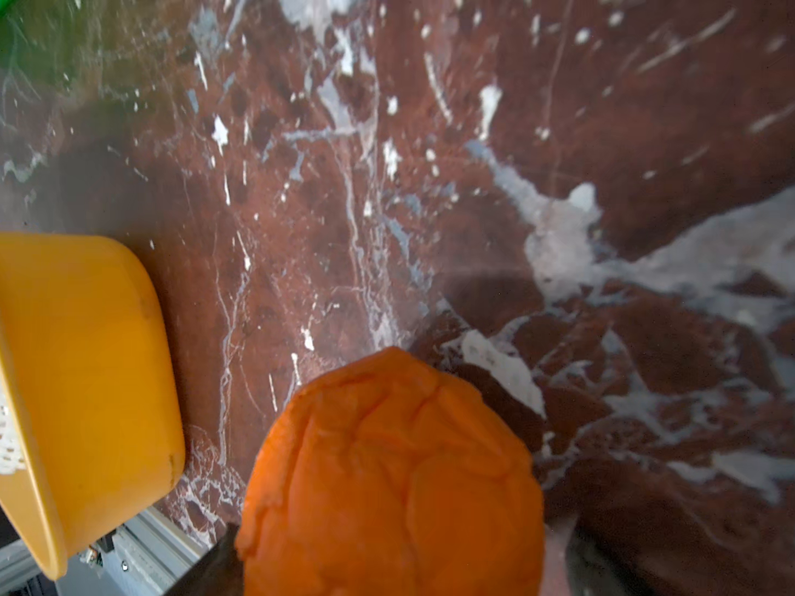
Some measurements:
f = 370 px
1. How far left/right, up/down and in/out from the fingertips is the loose orange at (x=392, y=500) in inches?
left by 0 inches; up by 1 inch; back by 0 inches
